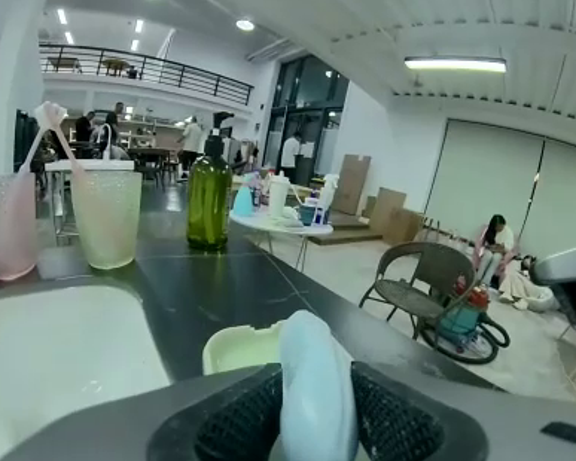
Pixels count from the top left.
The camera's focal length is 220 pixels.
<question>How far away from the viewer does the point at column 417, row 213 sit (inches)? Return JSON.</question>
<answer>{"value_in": 135.3}</answer>
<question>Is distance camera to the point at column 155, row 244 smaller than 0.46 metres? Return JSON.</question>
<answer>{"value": true}</answer>
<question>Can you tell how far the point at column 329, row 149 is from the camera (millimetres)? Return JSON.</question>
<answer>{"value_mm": 5490}</answer>
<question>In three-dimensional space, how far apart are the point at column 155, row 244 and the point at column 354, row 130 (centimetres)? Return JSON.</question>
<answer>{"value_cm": 518.5}</answer>
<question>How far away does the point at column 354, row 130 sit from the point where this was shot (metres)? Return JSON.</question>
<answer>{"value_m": 4.660}</answer>
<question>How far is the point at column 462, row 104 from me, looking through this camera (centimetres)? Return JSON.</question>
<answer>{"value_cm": 302.8}</answer>
